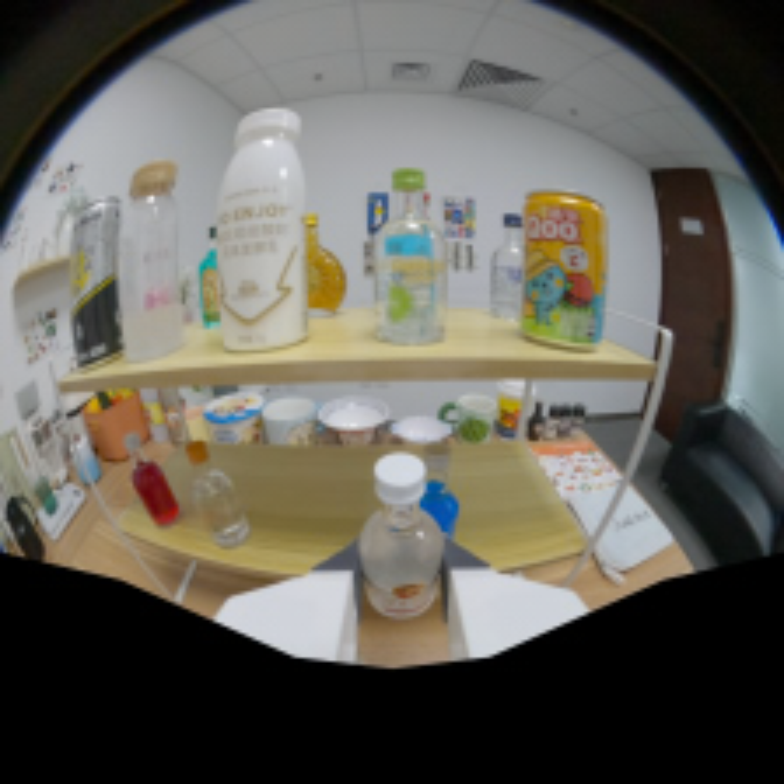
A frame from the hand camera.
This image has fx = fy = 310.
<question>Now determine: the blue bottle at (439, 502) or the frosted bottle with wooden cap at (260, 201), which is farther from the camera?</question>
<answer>The blue bottle.</answer>
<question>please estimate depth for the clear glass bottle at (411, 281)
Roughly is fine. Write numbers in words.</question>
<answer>One hundred forty-two millimetres.</answer>
